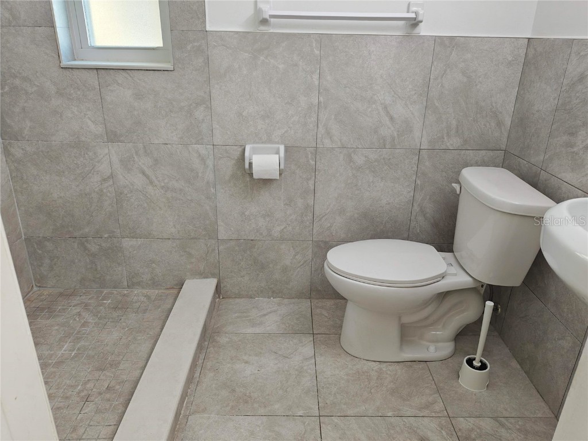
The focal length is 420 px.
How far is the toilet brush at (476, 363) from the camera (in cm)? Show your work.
Edge pixels: (487, 300), (474, 391)
True size parallel to the image plane ≈ 34.1 cm
Size in the image = √((487 − 474)² + (391 − 300)²) = 92 px
Depth = focal length × true size / size in the image = 420 × 34.1 / 92 = 155.7 cm
